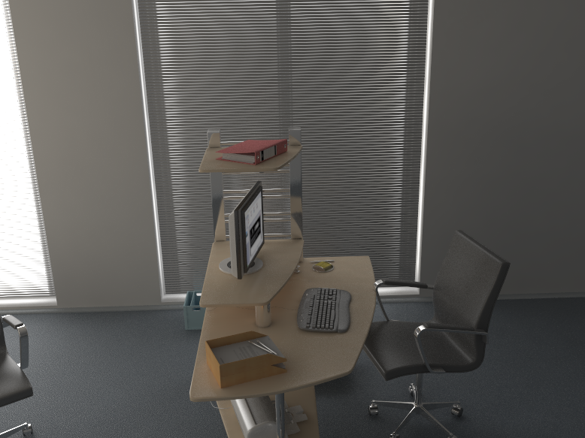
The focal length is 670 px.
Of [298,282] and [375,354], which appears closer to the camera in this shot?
[375,354]

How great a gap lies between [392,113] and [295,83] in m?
0.73

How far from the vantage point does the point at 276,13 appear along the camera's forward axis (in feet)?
14.8

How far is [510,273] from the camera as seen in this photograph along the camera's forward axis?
16.9 feet

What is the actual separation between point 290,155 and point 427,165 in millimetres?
1533

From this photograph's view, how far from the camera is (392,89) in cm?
471

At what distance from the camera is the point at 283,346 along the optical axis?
319cm

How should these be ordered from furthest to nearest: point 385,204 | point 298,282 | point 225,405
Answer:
point 385,204 → point 298,282 → point 225,405

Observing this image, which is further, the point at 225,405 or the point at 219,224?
the point at 219,224

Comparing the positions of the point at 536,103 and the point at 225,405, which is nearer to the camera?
the point at 225,405

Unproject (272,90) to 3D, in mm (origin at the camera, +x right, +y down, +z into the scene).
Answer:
(-140, -902, 4685)

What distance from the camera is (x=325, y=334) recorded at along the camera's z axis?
10.8ft

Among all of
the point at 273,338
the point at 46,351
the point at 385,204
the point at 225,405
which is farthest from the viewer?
the point at 385,204

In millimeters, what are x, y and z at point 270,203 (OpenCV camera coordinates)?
(-165, -117, 4965)

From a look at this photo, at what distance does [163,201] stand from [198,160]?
1.38ft

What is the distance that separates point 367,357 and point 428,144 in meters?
1.57

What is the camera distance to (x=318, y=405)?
156 inches

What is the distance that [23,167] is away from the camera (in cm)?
494

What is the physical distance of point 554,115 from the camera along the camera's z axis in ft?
15.5

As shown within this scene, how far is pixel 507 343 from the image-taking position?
4569mm

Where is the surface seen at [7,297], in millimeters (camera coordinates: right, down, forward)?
(-2213, 612, 5157)

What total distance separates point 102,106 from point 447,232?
2.66 metres

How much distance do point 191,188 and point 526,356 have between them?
261 centimetres
